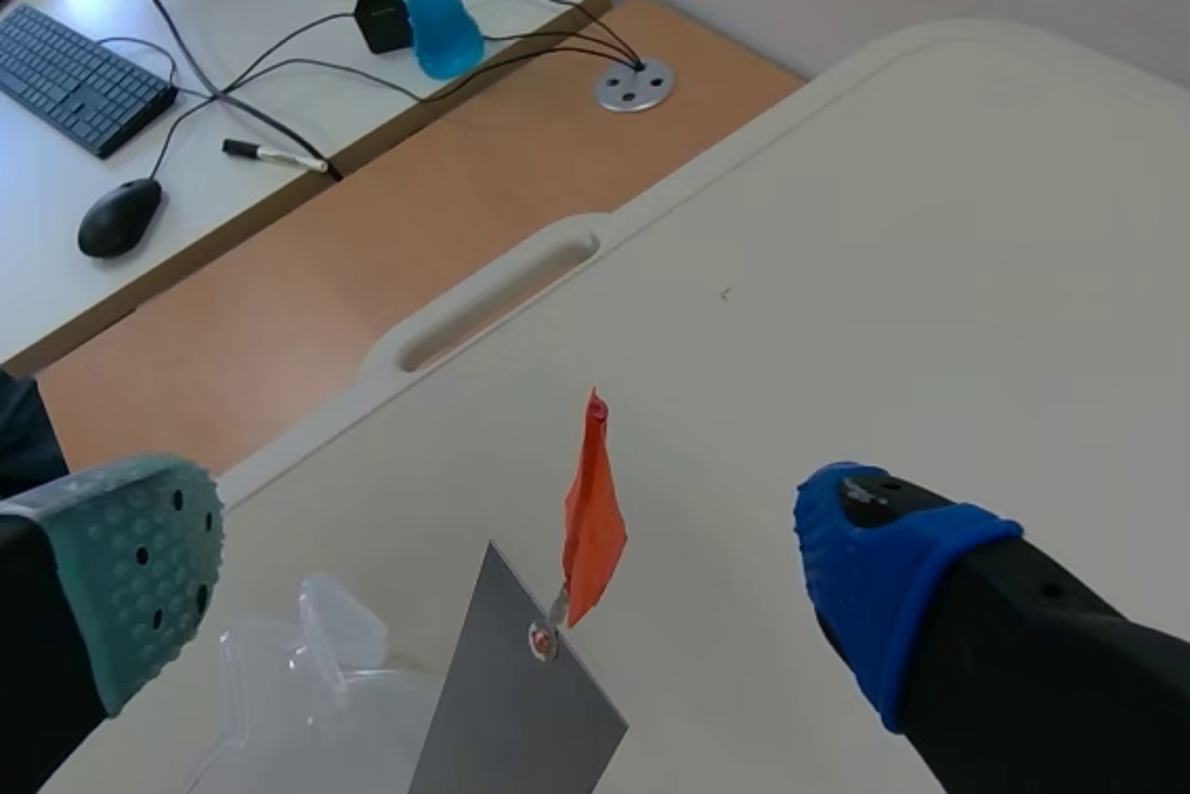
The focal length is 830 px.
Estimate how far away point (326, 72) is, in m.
0.851
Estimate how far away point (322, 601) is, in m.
0.298
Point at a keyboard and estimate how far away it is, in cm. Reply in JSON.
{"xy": [66, 78], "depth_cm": 94.1}
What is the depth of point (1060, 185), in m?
0.326
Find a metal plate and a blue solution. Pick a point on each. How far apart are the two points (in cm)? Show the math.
Metal plate: at (622, 89), depth ≈ 75.5 cm
Blue solution: at (450, 45), depth ≈ 79.3 cm
Gap across the image ≈ 17.7 cm
Depth gap = 79.3 - 75.5 = 3.8 cm
Straight-line distance = sqrt(gap across the image^2 + depth gap^2) = sqrt(17.7^2 + 3.8^2) = 18.1 cm
